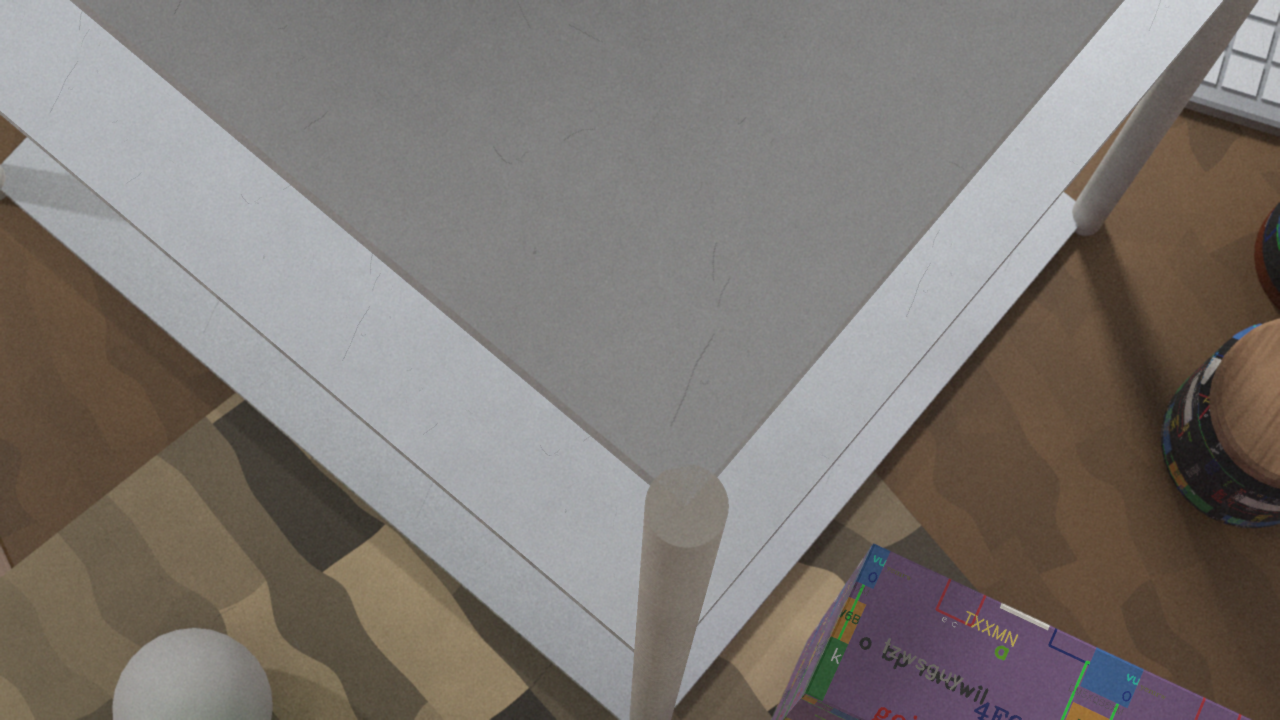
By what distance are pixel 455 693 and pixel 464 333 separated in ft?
1.073

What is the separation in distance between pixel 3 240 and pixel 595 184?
698 millimetres

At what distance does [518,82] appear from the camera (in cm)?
47.7

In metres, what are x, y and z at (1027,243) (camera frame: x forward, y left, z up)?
(1.103, -0.176, 0.053)

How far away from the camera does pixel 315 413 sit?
3.549 ft

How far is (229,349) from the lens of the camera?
3.570 ft

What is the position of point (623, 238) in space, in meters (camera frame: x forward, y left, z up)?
(0.470, 0.003, 0.024)

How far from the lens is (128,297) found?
3.586 feet

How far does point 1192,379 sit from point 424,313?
41.2 cm

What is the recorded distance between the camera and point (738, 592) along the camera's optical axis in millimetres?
1066

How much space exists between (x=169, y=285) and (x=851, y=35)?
0.666 meters

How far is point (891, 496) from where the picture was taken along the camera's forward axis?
1.087 meters

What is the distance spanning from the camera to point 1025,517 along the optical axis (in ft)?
3.563

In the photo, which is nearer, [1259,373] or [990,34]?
[990,34]

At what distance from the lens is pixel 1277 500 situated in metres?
1.013

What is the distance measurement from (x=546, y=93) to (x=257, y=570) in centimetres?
63.6

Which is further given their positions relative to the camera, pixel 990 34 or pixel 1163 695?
pixel 1163 695

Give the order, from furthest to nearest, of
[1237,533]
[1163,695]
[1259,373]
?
[1237,533] → [1259,373] → [1163,695]

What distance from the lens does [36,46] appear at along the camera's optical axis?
0.799 meters

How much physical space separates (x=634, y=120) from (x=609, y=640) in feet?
1.998

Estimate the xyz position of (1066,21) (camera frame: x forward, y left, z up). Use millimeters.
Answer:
(481, -85, 67)

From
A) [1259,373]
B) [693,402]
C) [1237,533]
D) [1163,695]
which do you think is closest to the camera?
[693,402]
